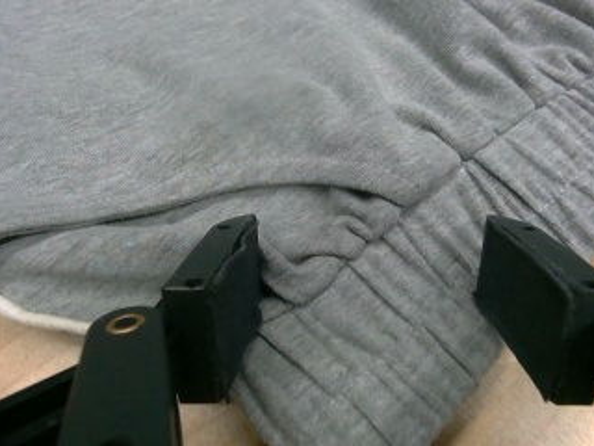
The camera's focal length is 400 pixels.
Input: i need the depth for the surface at <223, 210>
Give it in centimeters.
Output: The depth is 11.3 cm.
Input: does the surface at <401, 127> exceed 30 cm in distance from the camera
Return a boolean.
Output: false
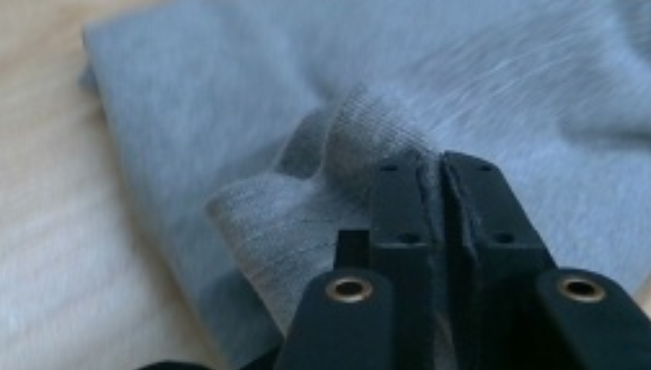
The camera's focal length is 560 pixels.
Input: i need the depth for the surface at <71, 340>
Give it in centimeters.
Output: The depth is 15.2 cm.
Input: does the surface at <556, 363> exceed 20 cm in distance from the camera
Return a boolean.
Output: false
